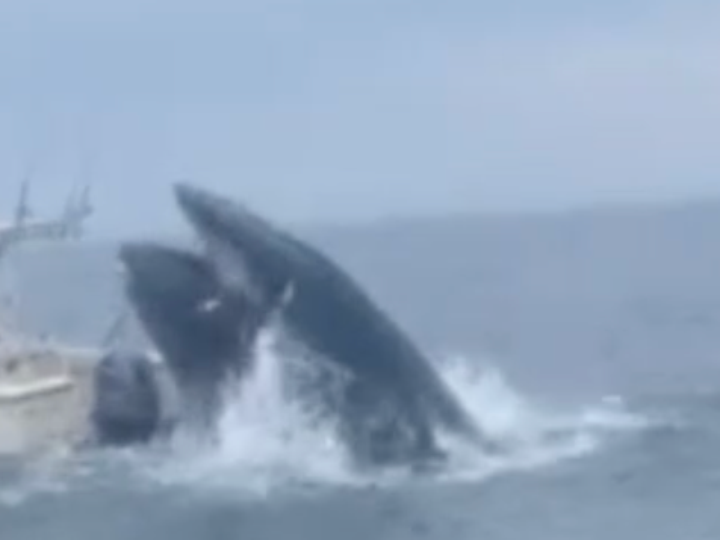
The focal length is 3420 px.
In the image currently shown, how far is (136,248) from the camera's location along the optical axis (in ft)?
145

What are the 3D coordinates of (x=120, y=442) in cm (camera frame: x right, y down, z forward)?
(-327, 235, 4676)

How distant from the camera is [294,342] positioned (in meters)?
43.4

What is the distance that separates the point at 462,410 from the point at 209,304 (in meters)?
5.21

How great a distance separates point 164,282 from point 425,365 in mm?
3777

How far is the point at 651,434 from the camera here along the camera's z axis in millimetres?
50104

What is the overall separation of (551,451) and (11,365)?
7.79 meters

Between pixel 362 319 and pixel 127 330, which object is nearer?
pixel 362 319

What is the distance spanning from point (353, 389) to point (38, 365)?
620 cm

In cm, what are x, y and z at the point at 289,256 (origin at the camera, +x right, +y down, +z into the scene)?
(-89, -17, 4348)

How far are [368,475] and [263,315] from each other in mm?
2657

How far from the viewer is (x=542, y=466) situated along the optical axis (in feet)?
150

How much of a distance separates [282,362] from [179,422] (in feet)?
10.8

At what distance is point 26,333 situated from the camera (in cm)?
5119

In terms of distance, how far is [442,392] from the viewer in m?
46.0

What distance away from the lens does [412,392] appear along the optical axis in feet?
147

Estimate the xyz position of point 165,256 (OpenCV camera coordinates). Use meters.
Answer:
(-2.50, -0.17, 44.08)

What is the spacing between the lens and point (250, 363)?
44.2 meters

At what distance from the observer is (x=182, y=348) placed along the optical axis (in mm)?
44875
